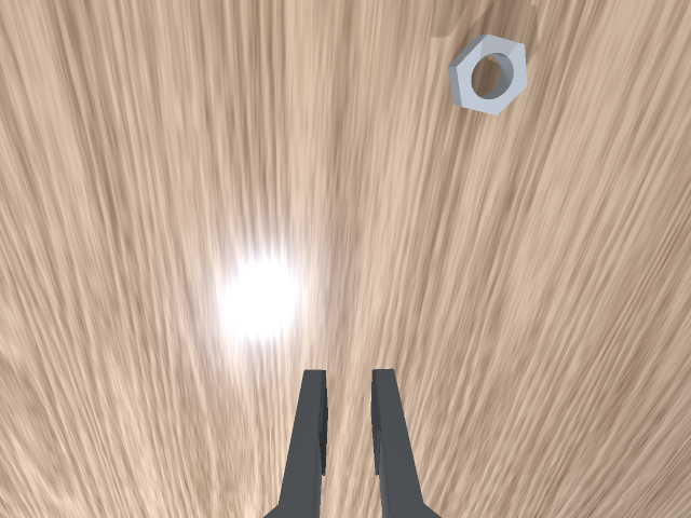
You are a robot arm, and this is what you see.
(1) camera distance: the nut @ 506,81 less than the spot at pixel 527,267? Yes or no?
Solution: yes
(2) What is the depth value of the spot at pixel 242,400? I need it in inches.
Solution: 12.0 in, roughly.
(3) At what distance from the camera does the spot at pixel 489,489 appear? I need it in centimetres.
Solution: That's 36.8 cm.
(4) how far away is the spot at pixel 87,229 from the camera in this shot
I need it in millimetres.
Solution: Approximately 232 mm.
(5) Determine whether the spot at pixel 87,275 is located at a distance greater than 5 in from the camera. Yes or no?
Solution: yes
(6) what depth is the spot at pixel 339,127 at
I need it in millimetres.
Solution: It's roughly 205 mm from the lens.
